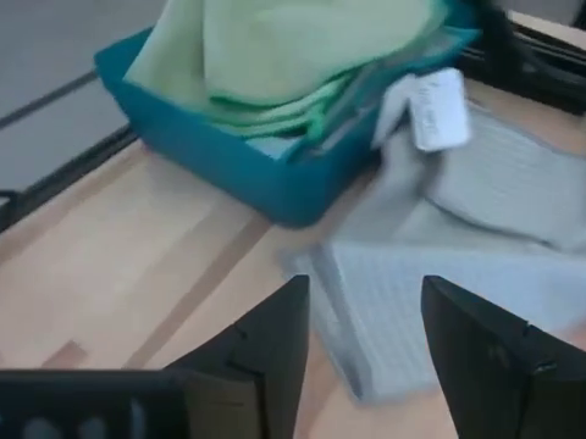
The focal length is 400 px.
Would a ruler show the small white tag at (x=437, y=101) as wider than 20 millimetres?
Yes
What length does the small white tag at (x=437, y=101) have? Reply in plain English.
Maybe 51 millimetres.
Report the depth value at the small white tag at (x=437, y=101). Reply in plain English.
Estimated at 263 millimetres.
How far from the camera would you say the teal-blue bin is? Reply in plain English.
I'd say 232 millimetres.
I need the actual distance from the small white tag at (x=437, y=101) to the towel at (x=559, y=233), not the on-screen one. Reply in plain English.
Somewhere around 116 millimetres.
